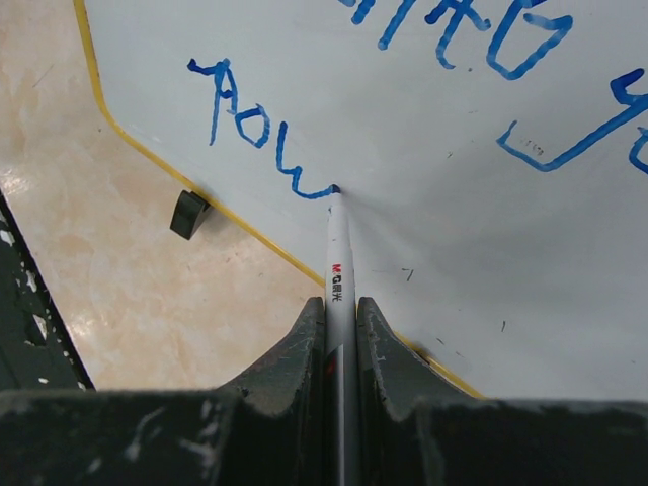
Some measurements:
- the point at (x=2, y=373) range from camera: 30.0 centimetres
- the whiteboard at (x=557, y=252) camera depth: 14.0 centimetres
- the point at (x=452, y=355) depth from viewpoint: 21.6 centimetres
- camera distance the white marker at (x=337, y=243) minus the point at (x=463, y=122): 2.2 centimetres
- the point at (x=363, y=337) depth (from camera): 10.4 centimetres
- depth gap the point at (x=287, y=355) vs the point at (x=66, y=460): 6.0 centimetres
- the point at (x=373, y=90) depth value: 14.1 centimetres
